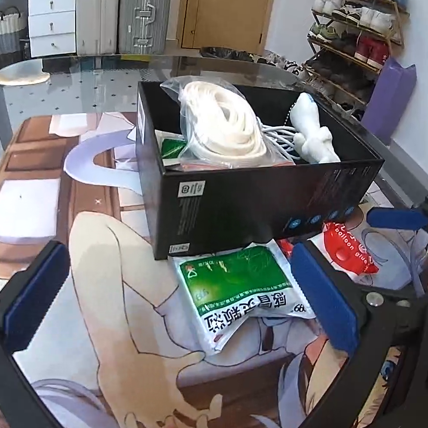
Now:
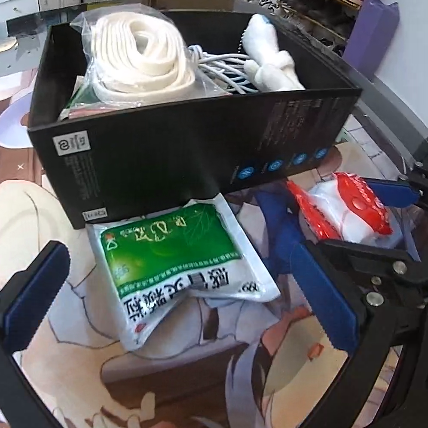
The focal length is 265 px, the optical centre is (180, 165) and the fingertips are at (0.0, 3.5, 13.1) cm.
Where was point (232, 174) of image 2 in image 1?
[285, 224]
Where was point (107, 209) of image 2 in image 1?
[190, 244]
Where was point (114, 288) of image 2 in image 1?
[194, 308]
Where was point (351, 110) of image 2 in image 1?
[374, 176]
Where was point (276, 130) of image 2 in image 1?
[321, 192]
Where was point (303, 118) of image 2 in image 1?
[341, 183]
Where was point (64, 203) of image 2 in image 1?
[160, 237]
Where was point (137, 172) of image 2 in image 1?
[224, 217]
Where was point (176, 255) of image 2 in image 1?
[246, 282]
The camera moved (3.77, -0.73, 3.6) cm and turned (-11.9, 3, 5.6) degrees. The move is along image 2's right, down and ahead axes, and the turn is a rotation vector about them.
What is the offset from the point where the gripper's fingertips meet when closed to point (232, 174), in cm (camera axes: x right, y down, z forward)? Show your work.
Match in image 1: (285, 224)
Lens distortion: too large to triangulate
Estimated depth ≈ 14.3 cm
Right of the camera = (x − centre x) × depth ÷ focal length = (232 − 180) × 14.3 ÷ 265 = 2.8 cm
Down from the camera = (y − centre y) × depth ÷ focal length = (174 − 165) × 14.3 ÷ 265 = 0.5 cm
From the fingertips = (right, down, depth) − fingertips = (2.8, 0.5, 14.3) − (0.0, 3.5, 13.1) = (2.8, -3.0, 1.2) cm
Would closing now pinch that exact spot? no
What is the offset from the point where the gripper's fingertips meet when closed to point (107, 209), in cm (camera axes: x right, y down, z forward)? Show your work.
Match in image 1: (190, 244)
Lens distortion: small
Without the rotation = (190, 244) rotated by (11.9, -3, -5.6) degrees = (181, 186)
Parallax in x = 181 − 107 = 74 px
Pixels from centre = 181 − 180 = 1 px
Depth = (focal length × move right − pixels from centre × move ahead) ÷ parallax = (265 × 3.77 − 1 × 3.6) ÷ 74 = (999.05 − 3.6) ÷ 74 = 995.45 ÷ 74 = 13.5 cm
Right of the camera = (x − centre x) × depth ÷ focal length = (107 − 180) × 13.5 ÷ 265 = -3.7 cm
Down from the camera = (y − centre y) × depth ÷ focal length = (209 − 165) × 13.5 ÷ 265 = 2.2 cm
From the fingertips = (right, down, depth) − fingertips = (-3.7, 2.2, 13.5) − (0.0, 3.5, 13.1) = (-3.7, -1.3, 0.4) cm
Would closing now pinch that exact spot? maybe
